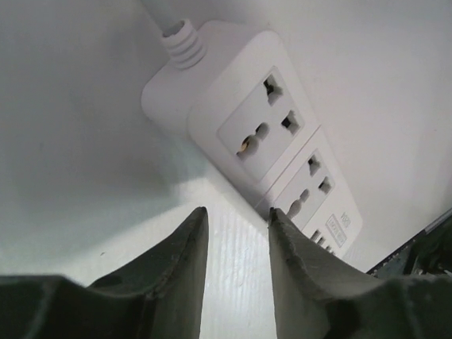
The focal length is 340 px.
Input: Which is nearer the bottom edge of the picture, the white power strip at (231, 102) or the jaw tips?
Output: the jaw tips
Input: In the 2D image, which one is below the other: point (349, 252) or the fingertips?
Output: point (349, 252)
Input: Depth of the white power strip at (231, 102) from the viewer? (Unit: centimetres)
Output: 11.4 cm
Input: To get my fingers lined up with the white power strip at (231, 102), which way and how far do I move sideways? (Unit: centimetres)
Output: left: 0.2 cm
